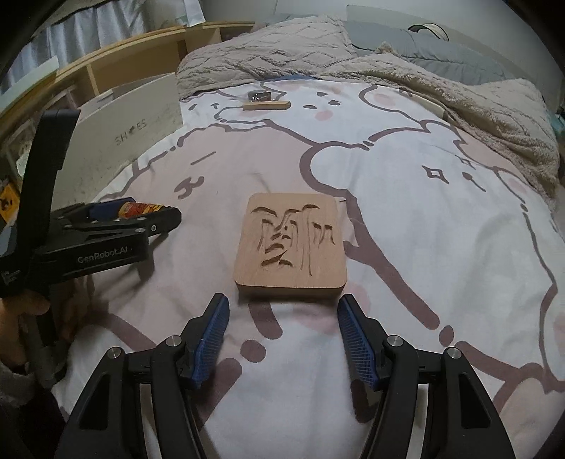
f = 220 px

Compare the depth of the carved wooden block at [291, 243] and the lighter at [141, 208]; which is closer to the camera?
The carved wooden block
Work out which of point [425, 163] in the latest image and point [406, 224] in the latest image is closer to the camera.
Point [406, 224] in the latest image
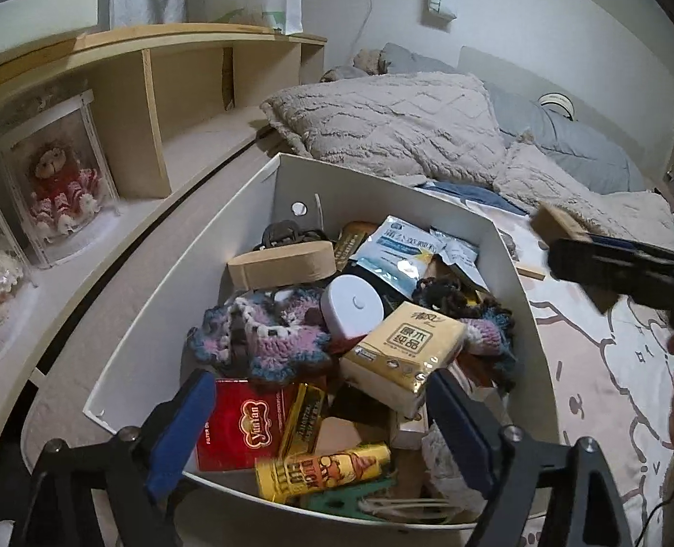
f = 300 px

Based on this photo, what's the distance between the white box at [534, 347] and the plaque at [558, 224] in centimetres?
12.5 cm
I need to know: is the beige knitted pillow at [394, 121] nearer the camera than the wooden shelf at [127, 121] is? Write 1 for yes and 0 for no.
0
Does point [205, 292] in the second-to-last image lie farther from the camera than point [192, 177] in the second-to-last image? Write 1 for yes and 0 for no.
0
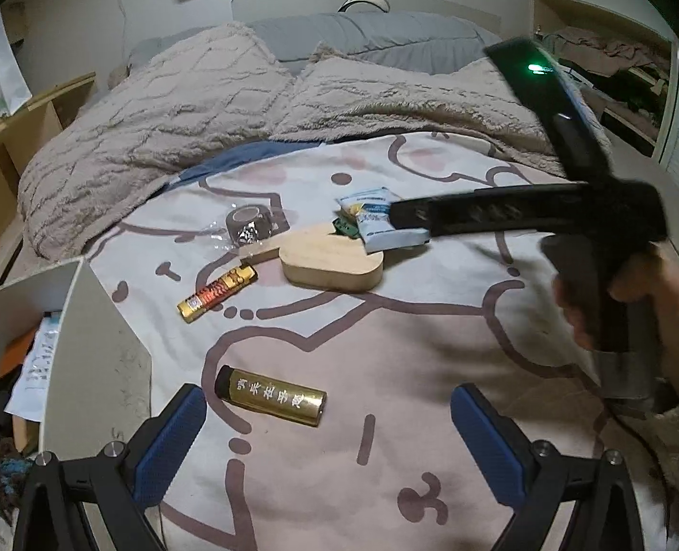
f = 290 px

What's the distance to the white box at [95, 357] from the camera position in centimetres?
12.1 cm
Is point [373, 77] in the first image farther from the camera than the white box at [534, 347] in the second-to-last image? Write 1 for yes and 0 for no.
1
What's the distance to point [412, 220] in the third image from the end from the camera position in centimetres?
14.8 cm
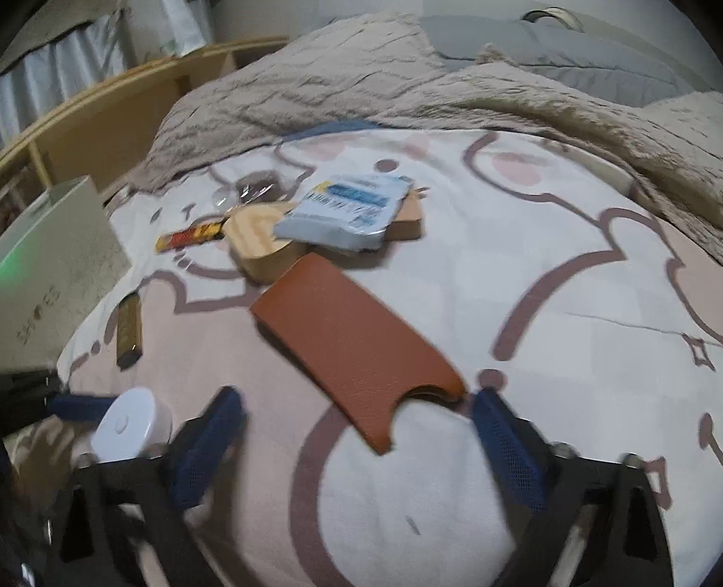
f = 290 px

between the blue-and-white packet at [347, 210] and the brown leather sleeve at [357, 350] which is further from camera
The blue-and-white packet
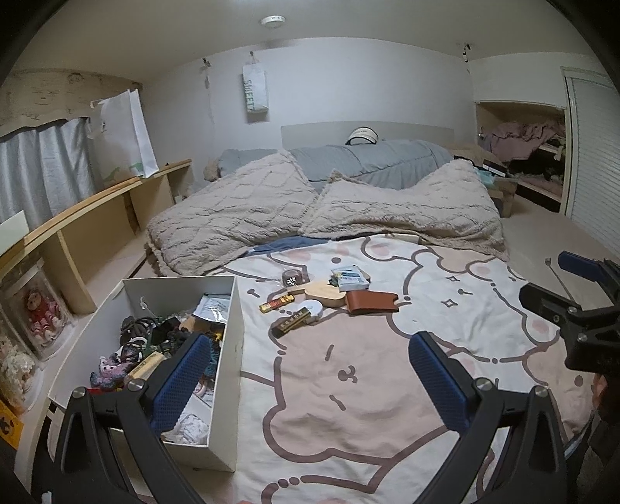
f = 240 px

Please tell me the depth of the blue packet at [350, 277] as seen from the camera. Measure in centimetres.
52.6 cm
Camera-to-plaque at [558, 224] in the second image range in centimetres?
11.0 cm
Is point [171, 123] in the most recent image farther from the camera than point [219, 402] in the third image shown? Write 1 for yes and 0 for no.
1
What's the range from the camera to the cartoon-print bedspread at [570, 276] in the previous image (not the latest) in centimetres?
14.1 cm
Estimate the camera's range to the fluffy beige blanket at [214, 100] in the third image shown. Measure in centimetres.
45.5 cm
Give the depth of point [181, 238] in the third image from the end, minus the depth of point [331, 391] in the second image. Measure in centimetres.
12.8 cm
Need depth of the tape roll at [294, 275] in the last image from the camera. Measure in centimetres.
56.0 cm
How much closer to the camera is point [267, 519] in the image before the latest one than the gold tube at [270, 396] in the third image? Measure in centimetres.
9.9 cm
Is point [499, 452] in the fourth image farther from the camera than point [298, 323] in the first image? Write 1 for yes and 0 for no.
0
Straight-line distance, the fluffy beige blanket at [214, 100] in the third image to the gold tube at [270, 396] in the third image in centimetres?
53.7 cm
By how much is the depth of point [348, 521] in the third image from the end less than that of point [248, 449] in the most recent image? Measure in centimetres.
11.0 cm
